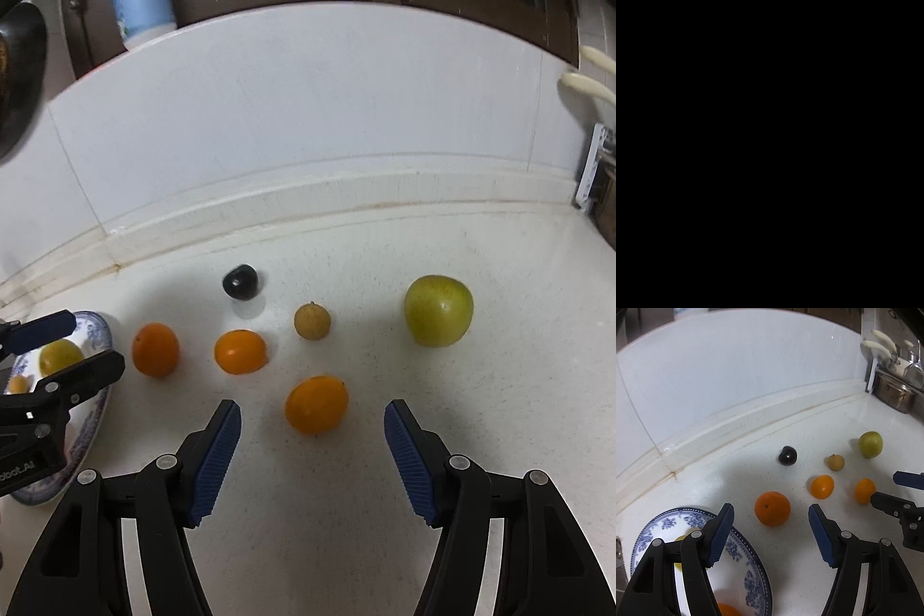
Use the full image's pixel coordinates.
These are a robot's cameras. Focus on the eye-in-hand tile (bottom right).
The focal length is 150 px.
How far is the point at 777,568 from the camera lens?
0.424 ft

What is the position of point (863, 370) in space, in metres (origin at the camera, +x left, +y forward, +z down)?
(-0.361, 0.398, -0.365)

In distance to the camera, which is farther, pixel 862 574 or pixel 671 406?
pixel 671 406

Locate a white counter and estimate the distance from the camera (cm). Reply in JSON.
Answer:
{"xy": [797, 556], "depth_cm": 13.7}

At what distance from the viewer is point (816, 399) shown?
0.34 meters

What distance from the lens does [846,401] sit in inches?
15.26

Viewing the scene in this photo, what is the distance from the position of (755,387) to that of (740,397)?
0.109 ft

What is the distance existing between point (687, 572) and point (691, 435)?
0.23m

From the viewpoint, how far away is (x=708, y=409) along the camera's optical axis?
0.22 metres

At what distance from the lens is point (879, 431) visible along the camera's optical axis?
28.5 centimetres

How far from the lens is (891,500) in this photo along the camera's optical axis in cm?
9.7

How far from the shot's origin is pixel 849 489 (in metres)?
0.19

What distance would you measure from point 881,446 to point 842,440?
0.266ft

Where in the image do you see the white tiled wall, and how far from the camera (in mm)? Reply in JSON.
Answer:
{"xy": [725, 379], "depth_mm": 205}

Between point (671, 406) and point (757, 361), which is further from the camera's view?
point (757, 361)

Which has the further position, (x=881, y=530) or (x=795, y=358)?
(x=795, y=358)

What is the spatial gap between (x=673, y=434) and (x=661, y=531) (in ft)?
0.52

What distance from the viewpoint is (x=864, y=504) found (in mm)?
170

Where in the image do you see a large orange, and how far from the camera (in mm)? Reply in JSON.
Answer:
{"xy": [772, 508], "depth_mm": 148}

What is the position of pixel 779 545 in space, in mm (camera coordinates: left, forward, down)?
(-10, 148, 97)

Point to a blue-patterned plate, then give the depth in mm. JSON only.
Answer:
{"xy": [664, 521], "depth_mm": 157}
